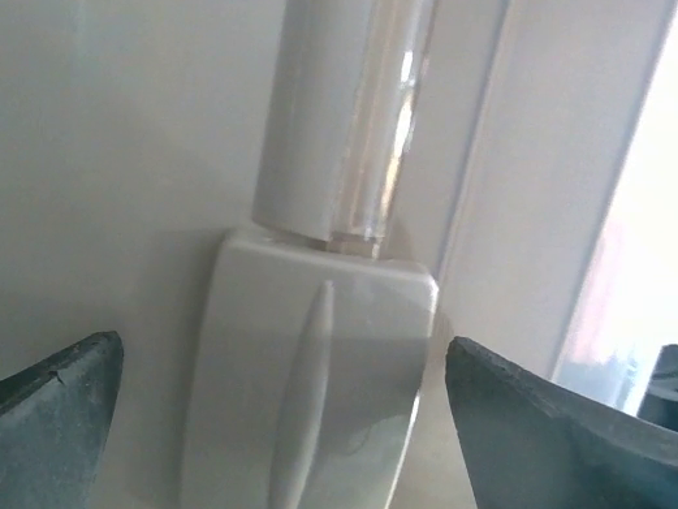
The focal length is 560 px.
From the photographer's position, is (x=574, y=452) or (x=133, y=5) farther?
(x=133, y=5)

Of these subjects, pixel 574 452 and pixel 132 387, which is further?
pixel 132 387

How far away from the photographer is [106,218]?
0.440 feet

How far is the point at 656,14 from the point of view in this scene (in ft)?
0.50

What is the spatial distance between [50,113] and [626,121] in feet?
0.48

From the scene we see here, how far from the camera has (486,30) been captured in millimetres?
146

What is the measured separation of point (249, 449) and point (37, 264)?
71mm

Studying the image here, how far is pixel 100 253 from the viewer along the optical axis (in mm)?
136

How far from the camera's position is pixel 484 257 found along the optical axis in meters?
0.16

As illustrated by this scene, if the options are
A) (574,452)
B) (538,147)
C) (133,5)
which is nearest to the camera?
(574,452)

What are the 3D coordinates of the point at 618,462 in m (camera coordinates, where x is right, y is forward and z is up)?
(0.035, 0.073, -0.026)

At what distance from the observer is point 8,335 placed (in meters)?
0.14

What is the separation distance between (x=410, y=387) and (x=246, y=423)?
0.140ft

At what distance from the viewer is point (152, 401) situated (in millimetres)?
147

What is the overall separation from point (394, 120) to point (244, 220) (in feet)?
0.15

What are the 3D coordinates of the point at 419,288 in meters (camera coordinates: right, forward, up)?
(0.019, 0.140, -0.008)

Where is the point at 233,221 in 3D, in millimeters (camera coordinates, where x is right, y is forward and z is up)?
(-26, 139, 8)

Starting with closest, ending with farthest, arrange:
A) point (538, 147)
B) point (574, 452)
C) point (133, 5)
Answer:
point (574, 452), point (133, 5), point (538, 147)

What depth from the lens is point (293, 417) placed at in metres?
0.14

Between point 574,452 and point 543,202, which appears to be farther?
point 543,202

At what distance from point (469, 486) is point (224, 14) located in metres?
0.14

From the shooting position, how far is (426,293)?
0.461ft
